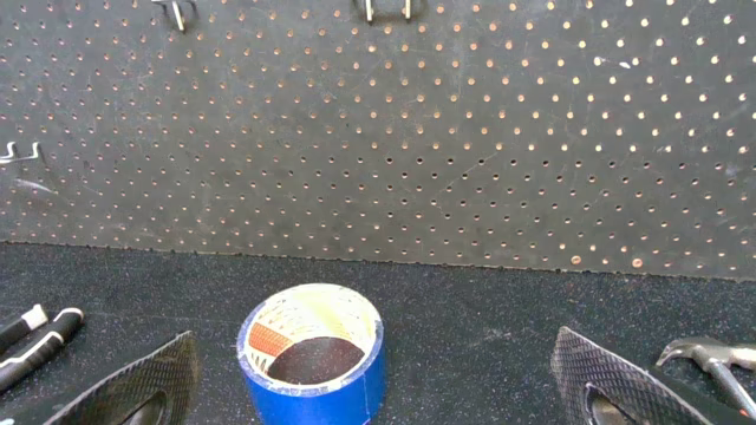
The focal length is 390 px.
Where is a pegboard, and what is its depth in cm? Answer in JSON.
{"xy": [487, 133], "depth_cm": 30.8}
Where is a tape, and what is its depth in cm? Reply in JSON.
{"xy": [315, 313], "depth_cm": 28.3}
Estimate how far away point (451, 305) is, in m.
0.322
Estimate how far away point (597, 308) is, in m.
0.311
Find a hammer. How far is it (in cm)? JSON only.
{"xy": [712, 354], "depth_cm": 25.5}
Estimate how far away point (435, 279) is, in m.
0.351
